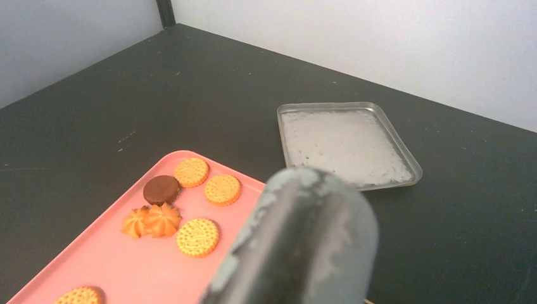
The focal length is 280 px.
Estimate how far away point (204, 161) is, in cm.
39.1
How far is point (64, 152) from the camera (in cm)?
42.2
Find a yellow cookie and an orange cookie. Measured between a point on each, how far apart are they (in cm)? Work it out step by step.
Yellow cookie: at (198, 237), depth ≈ 31.4 cm
Orange cookie: at (222, 187), depth ≈ 36.1 cm
Gap across the image ≈ 5.5 cm
Depth gap = 36.1 - 31.4 = 4.7 cm
Total distance = √(gap across the image² + depth gap²) = √(5.5² + 4.7²) = 7.2 cm
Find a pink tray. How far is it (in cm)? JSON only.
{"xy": [140, 270], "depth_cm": 29.8}
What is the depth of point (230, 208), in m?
0.350
